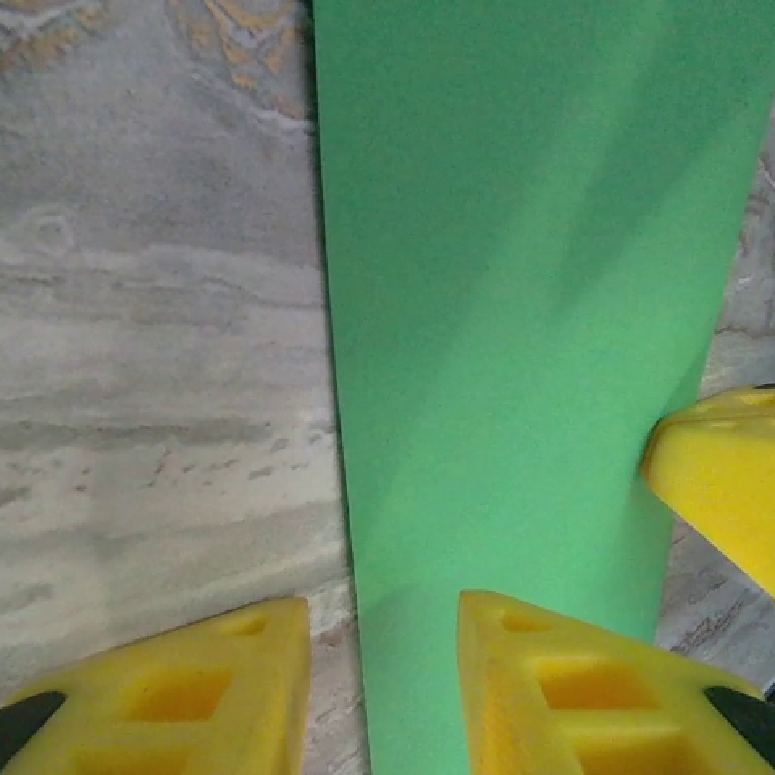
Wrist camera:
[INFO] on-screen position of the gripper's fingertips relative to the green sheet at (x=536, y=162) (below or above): below
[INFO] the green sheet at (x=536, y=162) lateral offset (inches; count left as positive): -1
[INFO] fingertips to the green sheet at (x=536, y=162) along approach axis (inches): 1
